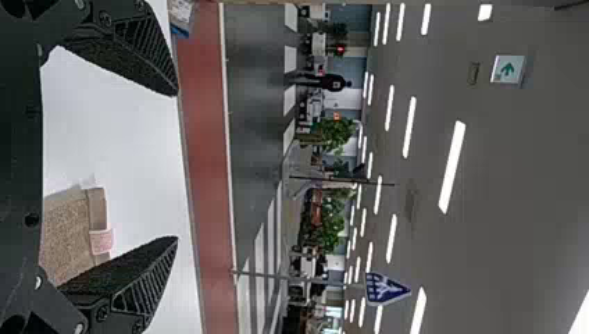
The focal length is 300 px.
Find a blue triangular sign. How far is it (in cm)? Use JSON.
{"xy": [385, 288], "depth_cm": 319.9}
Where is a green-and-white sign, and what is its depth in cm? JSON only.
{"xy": [507, 68], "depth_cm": 255.2}
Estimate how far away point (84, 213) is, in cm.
27.7
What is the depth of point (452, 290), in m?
3.765
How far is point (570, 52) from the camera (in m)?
2.115
